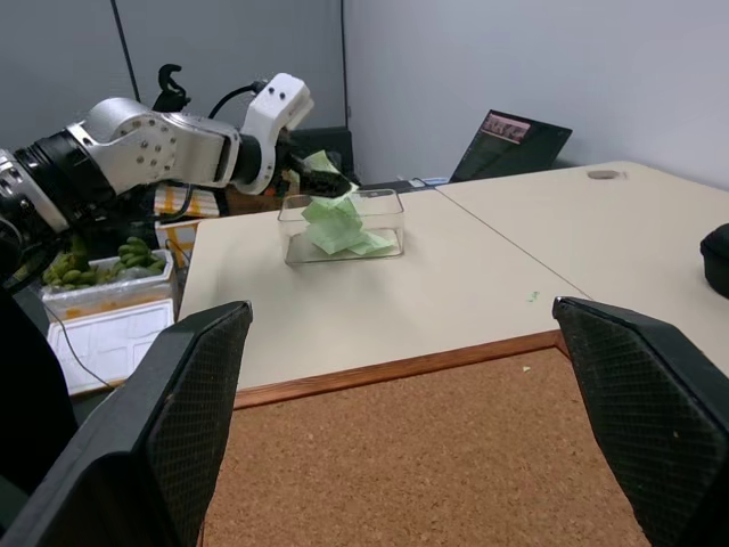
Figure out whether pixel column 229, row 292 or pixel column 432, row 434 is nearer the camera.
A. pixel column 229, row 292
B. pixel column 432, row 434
B
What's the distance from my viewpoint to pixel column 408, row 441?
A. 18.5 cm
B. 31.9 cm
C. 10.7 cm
B
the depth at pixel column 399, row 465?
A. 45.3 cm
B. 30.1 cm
B
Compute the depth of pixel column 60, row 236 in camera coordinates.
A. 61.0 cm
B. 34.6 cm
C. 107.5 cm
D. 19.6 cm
B
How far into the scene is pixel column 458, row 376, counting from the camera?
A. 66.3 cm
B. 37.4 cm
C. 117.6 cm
B
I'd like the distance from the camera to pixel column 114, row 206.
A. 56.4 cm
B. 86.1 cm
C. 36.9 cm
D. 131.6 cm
C
